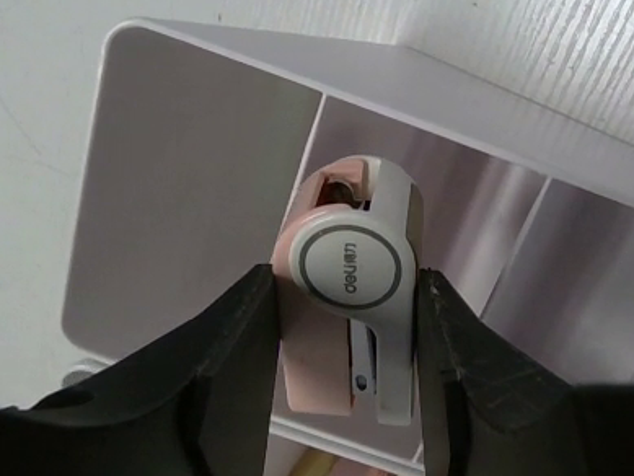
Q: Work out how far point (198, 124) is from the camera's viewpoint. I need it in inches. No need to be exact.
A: Approximately 7 in.
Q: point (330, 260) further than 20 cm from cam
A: no
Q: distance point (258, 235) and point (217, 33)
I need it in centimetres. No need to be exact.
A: They're about 10 cm apart.
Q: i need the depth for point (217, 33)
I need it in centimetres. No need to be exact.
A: Its depth is about 16 cm.
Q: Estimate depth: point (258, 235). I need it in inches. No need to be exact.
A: 9 in or so.
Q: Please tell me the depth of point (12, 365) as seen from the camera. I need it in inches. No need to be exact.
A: The camera is 19 in from point (12, 365).
